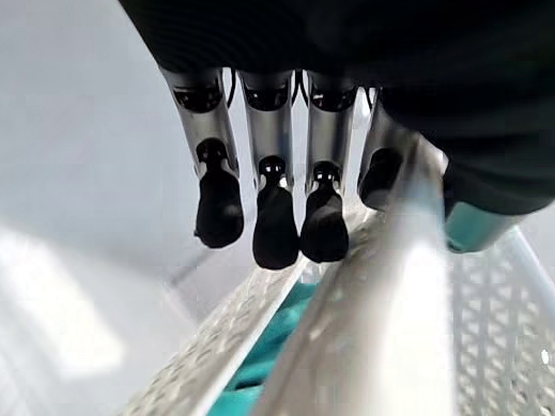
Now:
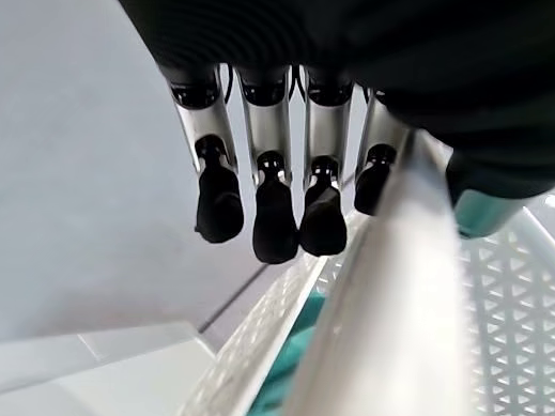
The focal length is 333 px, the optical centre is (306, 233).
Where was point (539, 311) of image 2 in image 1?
hidden
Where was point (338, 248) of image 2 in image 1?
on the gripper
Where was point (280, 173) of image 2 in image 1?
on the gripper
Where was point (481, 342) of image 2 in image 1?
hidden
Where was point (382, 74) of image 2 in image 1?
on the gripper
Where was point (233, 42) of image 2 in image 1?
on the gripper
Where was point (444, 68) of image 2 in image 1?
on the gripper
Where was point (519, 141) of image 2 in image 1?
on the gripper
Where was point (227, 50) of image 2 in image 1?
on the gripper
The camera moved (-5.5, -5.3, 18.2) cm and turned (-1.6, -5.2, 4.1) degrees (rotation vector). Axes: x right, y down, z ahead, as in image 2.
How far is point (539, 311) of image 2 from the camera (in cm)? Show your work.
In image 1: hidden, so can't triangulate
Depth ≈ 20.0 cm
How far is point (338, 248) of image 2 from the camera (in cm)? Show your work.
In image 1: it moves with the camera, so can't triangulate
Depth ≈ 11.0 cm
